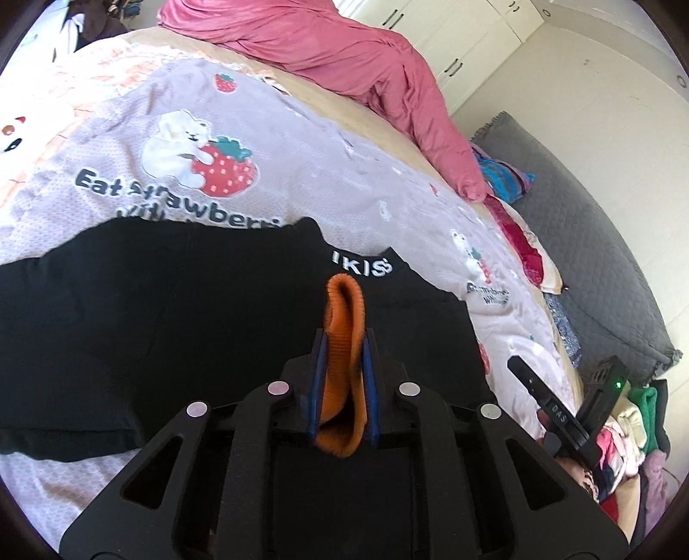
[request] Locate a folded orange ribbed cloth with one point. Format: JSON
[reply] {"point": [342, 366]}
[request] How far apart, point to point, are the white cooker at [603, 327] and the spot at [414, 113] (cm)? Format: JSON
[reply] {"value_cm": null}
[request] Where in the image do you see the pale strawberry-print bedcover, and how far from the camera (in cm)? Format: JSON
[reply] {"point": [301, 155], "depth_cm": 37.5}
